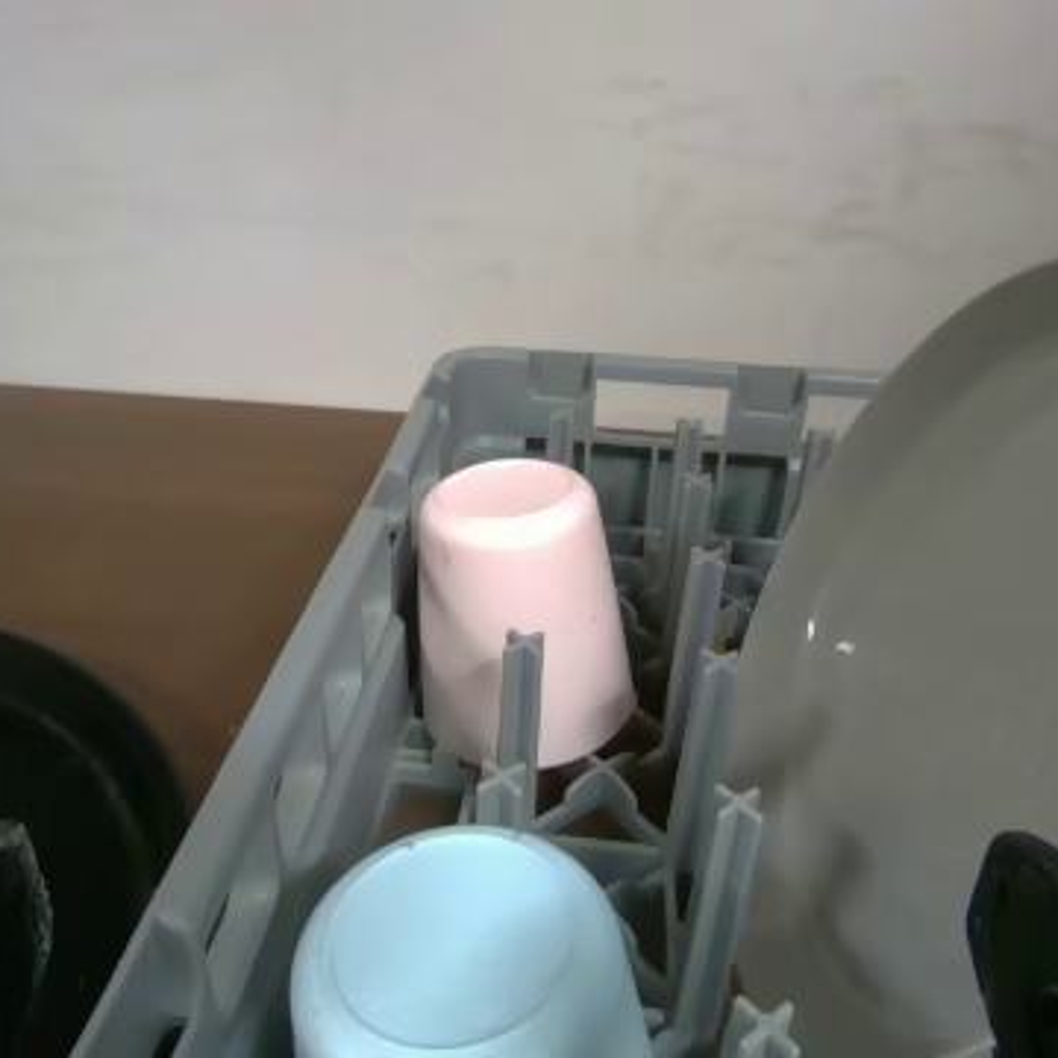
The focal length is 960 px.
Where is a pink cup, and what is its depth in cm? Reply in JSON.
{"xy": [512, 539], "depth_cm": 28.8}
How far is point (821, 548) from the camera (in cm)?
30.0
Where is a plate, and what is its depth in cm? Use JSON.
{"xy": [1035, 636], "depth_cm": 21.2}
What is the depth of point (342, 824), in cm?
26.3
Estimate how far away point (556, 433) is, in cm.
45.6
